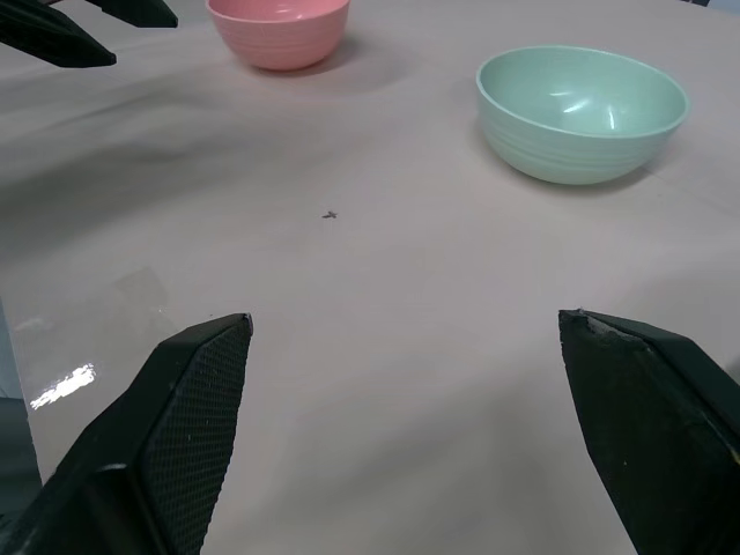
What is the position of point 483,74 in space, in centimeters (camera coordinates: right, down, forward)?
(8.1, -13.7, 30.7)

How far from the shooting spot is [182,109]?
1.230 feet

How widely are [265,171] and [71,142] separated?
0.158 metres

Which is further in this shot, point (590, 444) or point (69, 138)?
point (69, 138)

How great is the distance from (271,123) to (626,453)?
0.344 m

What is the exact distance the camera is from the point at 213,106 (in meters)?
0.378

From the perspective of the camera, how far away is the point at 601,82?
0.334m

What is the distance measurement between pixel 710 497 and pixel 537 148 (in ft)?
0.808

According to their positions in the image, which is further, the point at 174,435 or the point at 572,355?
the point at 572,355

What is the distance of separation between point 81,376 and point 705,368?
237 mm

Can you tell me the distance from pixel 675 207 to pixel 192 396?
0.320 m

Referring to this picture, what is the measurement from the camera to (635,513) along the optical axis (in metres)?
0.071

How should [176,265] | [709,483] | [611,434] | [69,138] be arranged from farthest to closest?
[69,138]
[176,265]
[611,434]
[709,483]

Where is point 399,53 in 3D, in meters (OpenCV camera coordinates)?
(0.036, -0.222, 0.451)

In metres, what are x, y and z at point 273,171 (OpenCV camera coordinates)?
(-0.062, -0.073, 0.316)

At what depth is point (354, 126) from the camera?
0.358 meters

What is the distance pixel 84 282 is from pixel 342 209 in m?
0.153

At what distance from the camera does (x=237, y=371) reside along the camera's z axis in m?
0.092

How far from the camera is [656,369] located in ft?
0.223

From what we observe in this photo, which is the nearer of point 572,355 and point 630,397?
point 630,397

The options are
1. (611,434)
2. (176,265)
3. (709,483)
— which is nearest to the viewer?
(709,483)

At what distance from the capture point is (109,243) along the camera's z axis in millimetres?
270

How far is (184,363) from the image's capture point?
7.1 centimetres
